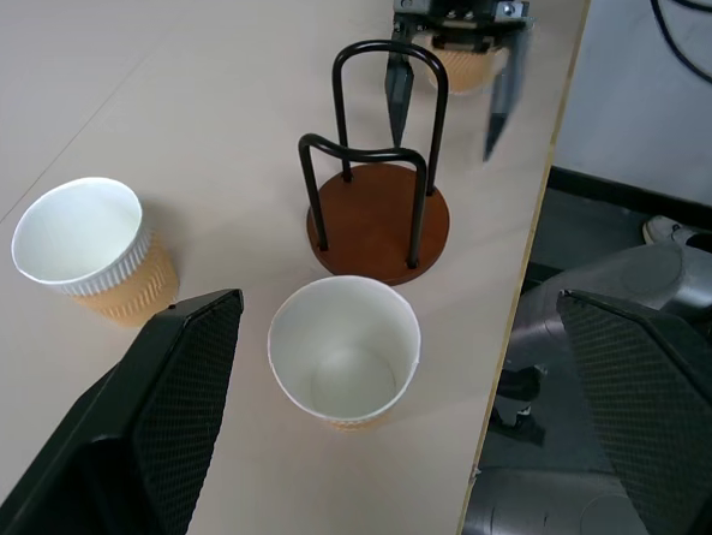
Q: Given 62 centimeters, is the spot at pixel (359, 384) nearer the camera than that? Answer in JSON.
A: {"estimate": true}
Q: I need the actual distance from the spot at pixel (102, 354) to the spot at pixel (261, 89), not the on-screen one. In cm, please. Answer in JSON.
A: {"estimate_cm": 26.6}
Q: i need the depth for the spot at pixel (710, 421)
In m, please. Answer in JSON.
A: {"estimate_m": 0.063}
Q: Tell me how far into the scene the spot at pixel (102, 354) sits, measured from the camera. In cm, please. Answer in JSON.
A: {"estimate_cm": 32.4}
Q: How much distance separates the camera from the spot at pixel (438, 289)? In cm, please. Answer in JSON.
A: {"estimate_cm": 33.3}
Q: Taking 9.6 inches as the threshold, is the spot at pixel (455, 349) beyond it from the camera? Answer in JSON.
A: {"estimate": true}
